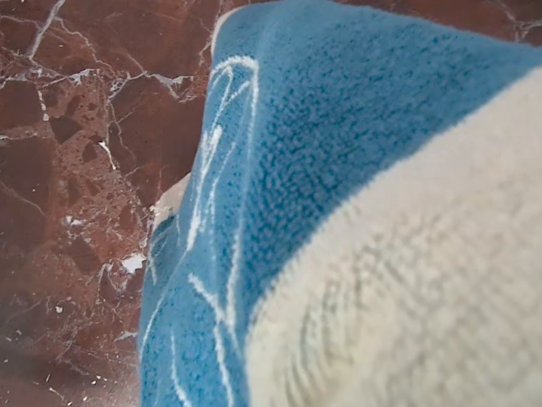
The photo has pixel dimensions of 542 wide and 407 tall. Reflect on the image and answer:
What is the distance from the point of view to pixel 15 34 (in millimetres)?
457

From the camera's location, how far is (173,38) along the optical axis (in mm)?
421

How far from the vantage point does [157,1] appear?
16.68 inches

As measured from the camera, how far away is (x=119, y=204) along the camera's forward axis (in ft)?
1.439

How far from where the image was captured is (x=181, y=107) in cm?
42.2

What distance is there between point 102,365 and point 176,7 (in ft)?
0.970

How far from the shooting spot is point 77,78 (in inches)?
17.49

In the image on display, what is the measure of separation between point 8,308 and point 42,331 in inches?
1.52

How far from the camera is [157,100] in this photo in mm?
427

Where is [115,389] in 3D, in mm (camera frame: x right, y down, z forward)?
(-128, 142, 444)

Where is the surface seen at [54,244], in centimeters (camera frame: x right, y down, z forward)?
(-18.9, 3.0, 45.4)

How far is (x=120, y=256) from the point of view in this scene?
17.32 inches

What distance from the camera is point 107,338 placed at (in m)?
0.445

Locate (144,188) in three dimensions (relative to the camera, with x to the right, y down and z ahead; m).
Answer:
(-0.108, -0.015, 0.433)
